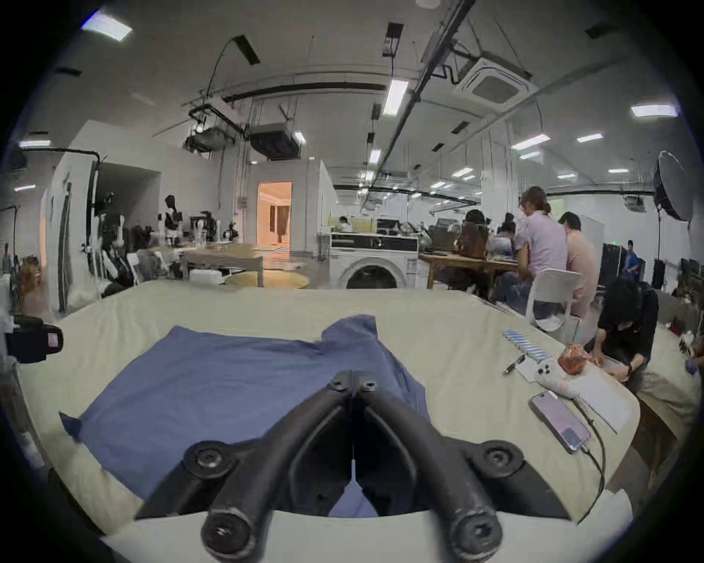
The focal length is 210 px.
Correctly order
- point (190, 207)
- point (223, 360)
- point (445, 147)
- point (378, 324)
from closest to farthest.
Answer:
1. point (223, 360)
2. point (378, 324)
3. point (190, 207)
4. point (445, 147)

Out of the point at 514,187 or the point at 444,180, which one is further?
the point at 444,180

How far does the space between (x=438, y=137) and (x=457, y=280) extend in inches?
308.09

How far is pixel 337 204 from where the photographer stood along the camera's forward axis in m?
7.579

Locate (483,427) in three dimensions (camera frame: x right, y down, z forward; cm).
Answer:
(21.6, 24.0, 24.2)

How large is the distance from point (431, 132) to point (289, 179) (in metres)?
5.709

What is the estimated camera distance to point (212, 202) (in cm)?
481.8

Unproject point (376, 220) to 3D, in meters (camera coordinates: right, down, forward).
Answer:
(0.923, -2.268, 7.473)

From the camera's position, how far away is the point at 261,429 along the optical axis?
240 mm

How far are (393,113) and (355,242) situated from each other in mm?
3788

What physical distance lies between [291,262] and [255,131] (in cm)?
352.7

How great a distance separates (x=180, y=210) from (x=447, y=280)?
5.667 meters

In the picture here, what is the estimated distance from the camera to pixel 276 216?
5939mm

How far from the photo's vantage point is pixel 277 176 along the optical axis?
5.577 metres

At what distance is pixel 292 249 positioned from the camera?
6.118 meters

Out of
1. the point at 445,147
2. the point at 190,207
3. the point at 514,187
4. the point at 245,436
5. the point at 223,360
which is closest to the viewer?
the point at 245,436

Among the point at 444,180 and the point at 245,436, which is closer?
the point at 245,436

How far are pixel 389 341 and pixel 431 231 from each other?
135.0 cm

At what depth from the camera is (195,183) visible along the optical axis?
4113 millimetres

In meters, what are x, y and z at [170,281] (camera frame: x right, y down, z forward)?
(-1.118, -0.003, 0.967)

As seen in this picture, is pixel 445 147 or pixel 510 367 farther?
pixel 445 147

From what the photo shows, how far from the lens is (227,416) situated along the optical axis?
24.8cm

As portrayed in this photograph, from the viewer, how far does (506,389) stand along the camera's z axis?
32.0 cm
